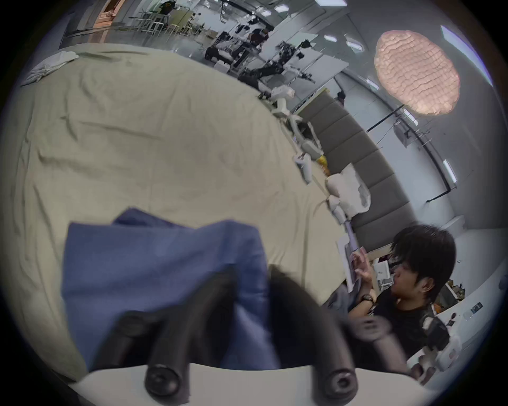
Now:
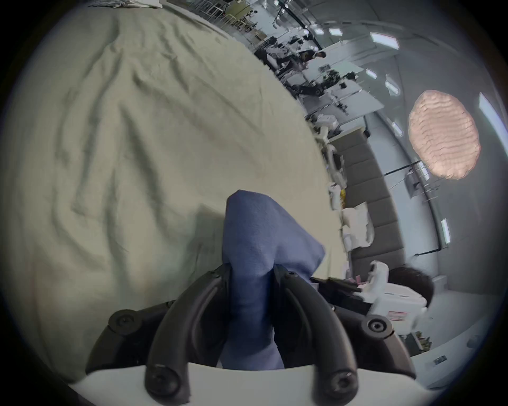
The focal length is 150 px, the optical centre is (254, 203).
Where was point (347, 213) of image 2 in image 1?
[333, 181]
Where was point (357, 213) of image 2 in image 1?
[344, 178]
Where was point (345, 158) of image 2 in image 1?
[315, 124]
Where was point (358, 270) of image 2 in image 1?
[363, 239]
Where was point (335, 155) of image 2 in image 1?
[301, 124]
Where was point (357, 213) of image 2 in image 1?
[345, 178]
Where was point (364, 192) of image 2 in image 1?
[347, 153]
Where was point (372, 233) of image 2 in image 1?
[368, 195]
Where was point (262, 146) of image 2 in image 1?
[155, 151]
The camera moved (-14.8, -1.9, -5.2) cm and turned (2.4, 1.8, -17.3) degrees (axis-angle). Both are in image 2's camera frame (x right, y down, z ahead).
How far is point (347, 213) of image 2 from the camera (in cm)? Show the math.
Same point in image 1: (333, 181)
Lens distortion: too large to triangulate
Estimated depth: about 73.8 cm
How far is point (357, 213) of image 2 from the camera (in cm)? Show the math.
Same point in image 1: (345, 178)
Lens distortion: too large to triangulate
Estimated depth: about 76.5 cm
